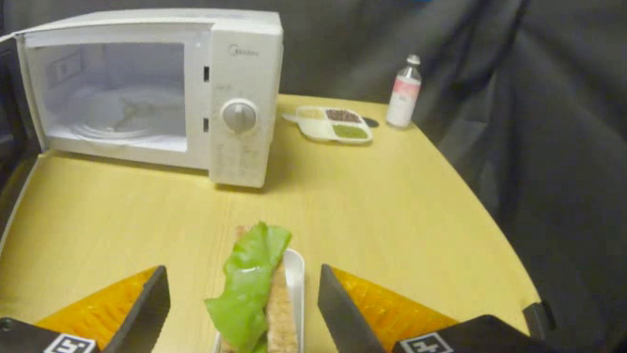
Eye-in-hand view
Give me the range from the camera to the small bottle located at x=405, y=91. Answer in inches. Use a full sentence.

Along the camera's viewing axis, the small bottle located at x=405, y=91 is 26 in out.

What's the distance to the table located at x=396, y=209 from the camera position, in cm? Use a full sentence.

The camera sees the table located at x=396, y=209 at a depth of 47 cm.

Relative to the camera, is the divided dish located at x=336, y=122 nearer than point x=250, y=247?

Nope.

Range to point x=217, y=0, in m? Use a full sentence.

From the lens, point x=217, y=0 is about 0.59 m away.

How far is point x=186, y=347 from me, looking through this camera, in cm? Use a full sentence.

Measured from the camera, point x=186, y=347 is 23 cm away.

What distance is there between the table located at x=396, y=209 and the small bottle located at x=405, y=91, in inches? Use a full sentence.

The distance of the table located at x=396, y=209 from the small bottle located at x=405, y=91 is about 14 in.

